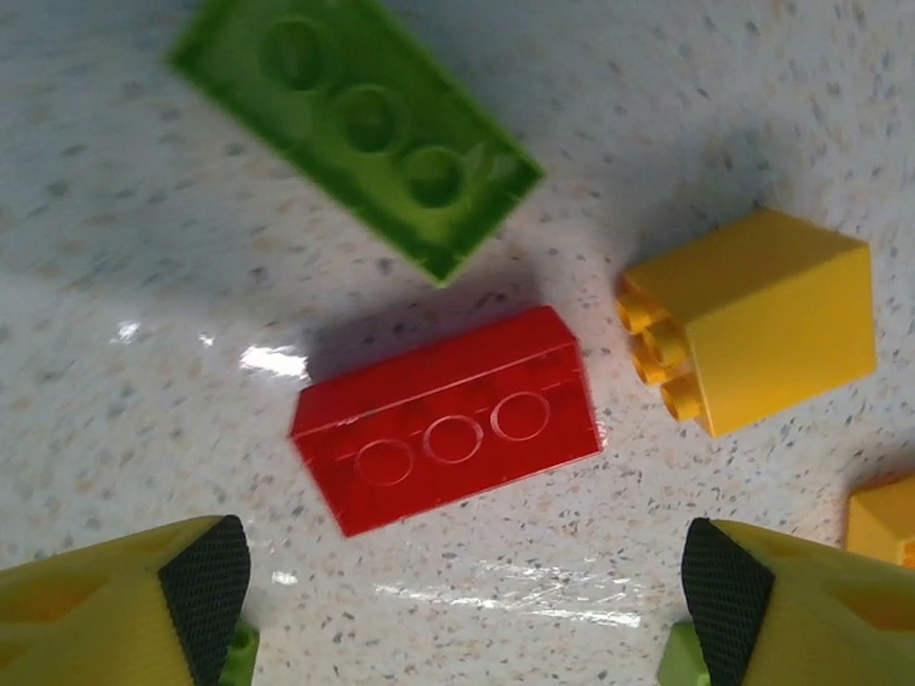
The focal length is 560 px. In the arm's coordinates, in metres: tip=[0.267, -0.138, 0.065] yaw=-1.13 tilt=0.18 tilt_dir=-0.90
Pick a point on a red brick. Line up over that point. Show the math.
Red brick: at (446, 418)
Spot straight below the gripper: (439, 437)
Offset right in the image ≈ 0.001 m
Offset up in the image ≈ 0.005 m
Image right, in the arm's axes = (cos(yaw), sin(yaw)) = (cos(-1.13), sin(-1.13)) = (0.427, -0.904)
Image up, in the arm's axes = (-sin(yaw), cos(yaw)) = (0.904, 0.427)
Move = offset right · image right + offset up · image up = 0.001 · (0.427, -0.904) + 0.005 · (0.904, 0.427) = (0.005, 0.001) m
New position = tip + move = (0.267, -0.138) + (0.005, 0.001) = (0.272, -0.137) m
Distance to move = √(0.005² + 0.001²) = 0.005 m
Lined up before moving (within 0.02 m)? 0.005 < 0.02, so yes
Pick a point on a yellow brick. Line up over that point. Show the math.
Yellow brick: at (758, 319)
Spot straight below the gripper: (439, 437)
Offset right in the image ≈ 0.062 m
Offset up in the image ≈ 0.028 m
Image right, in the arm's axes = (cos(yaw), sin(yaw)) = (cos(-1.13), sin(-1.13)) = (0.427, -0.904)
Image up, in the arm's axes = (-sin(yaw), cos(yaw)) = (0.904, 0.427)
Move = offset right · image right + offset up · image up = 0.062 · (0.427, -0.904) + 0.028 · (0.904, 0.427) = (0.052, -0.044) m
New position = tip + move = (0.267, -0.138) + (0.052, -0.044) = (0.319, -0.182) m
Distance to move = √(0.052² + (-0.044)²) = 0.068 m
Lined up before moving (within 0.02 m)? 0.068 ≥ 0.02, so no
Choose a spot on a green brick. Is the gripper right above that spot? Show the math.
Green brick: at (359, 127)
Spot straight below the gripper: (439, 437)
Offset right in the image ≈ -0.012 m
Offset up in the image ≈ 0.063 m
Image right, in the arm's axes = (cos(yaw), sin(yaw)) = (cos(-1.13), sin(-1.13)) = (0.427, -0.904)
Image up, in the arm's axes = (-sin(yaw), cos(yaw)) = (0.904, 0.427)
Move = offset right · image right + offset up · image up = -0.012 · (0.427, -0.904) + 0.063 · (0.904, 0.427) = (0.052, 0.038) m
New position = tip + move = (0.267, -0.138) + (0.052, 0.038) = (0.319, -0.100) m
Distance to move = √(0.052² + 0.038²) = 0.064 m
Lined up (within 0.02 m)? 0.064 ≥ 0.02, so no
